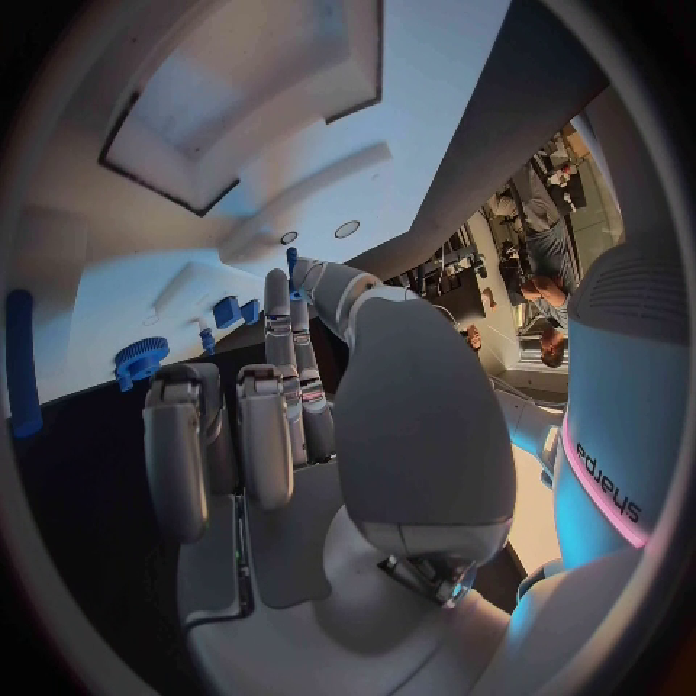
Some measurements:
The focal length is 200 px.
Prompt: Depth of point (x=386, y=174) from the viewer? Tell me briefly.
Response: Somewhere near 10.2 cm.

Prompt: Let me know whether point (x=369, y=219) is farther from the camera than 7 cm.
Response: Yes.

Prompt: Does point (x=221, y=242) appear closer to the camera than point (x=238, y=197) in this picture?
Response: No.

